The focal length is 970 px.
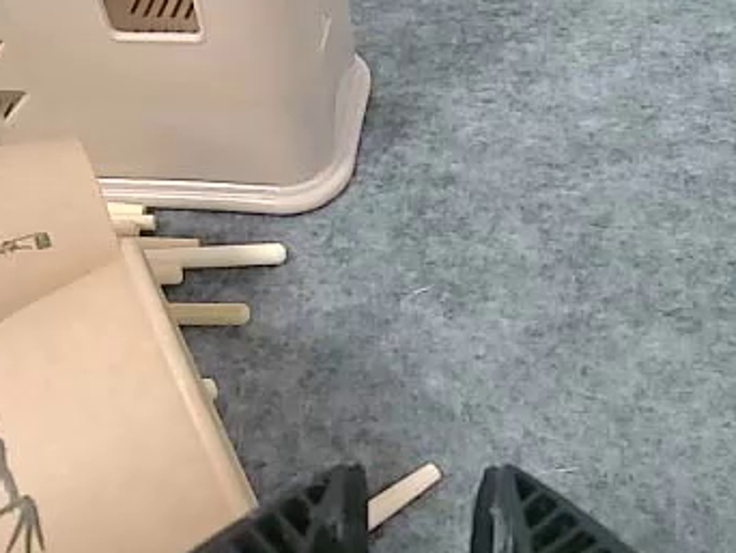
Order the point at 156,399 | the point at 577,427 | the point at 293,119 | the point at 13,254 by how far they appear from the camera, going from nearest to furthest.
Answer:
the point at 156,399 → the point at 13,254 → the point at 577,427 → the point at 293,119

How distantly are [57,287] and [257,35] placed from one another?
0.079m

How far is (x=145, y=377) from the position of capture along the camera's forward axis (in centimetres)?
15.1

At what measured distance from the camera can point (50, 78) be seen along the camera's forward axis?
25.0cm

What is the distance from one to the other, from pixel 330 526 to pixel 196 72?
153mm

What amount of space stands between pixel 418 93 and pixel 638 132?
69 millimetres

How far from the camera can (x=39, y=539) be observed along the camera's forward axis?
144mm

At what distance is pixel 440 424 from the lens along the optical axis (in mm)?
225

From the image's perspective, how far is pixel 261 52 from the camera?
0.235 m

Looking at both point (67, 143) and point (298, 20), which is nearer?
point (67, 143)

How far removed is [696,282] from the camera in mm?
245

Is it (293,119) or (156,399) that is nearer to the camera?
(156,399)

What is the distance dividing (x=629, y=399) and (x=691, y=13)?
0.511ft

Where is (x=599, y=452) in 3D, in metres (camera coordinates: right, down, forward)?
(0.052, 0.040, 0.216)

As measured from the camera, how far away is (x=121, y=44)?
23.8 cm

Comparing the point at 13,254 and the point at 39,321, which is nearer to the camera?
the point at 39,321

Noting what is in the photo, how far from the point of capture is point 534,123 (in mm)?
290

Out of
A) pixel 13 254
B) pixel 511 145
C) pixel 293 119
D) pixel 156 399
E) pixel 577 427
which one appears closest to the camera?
pixel 156 399

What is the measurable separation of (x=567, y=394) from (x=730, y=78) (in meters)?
0.130

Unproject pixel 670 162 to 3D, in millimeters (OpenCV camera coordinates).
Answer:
(87, -33, 274)

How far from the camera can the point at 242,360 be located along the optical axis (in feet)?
0.798

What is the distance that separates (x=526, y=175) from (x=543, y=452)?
91 mm

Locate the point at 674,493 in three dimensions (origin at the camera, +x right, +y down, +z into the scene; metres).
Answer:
(0.067, 0.048, 0.208)
